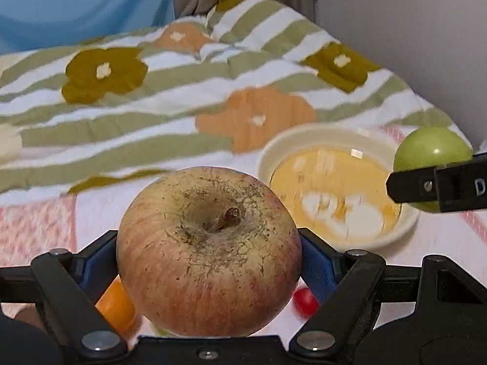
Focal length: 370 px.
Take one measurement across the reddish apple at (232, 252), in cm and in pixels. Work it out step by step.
Physical size ≈ 6.4 cm
Endpoints: (116, 252), (301, 252)
Size in pixels = 301 - 116 = 185 px
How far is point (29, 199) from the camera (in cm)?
72.0
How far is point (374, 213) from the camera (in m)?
0.38
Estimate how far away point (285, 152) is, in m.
0.46
